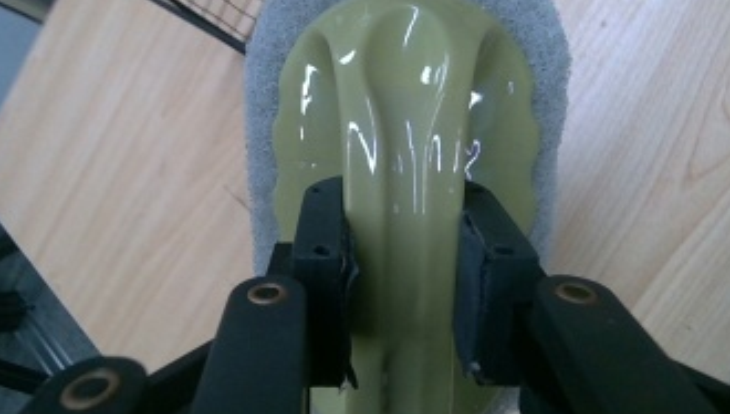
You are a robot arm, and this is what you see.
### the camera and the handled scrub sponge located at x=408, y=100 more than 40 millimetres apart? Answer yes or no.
yes

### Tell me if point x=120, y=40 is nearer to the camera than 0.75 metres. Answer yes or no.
yes

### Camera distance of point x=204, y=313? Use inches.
11.7 inches

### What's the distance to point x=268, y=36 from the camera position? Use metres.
0.100 metres

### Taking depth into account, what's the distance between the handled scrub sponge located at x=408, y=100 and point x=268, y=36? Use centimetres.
3.8 centimetres

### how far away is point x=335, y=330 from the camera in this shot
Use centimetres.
7.8 centimetres

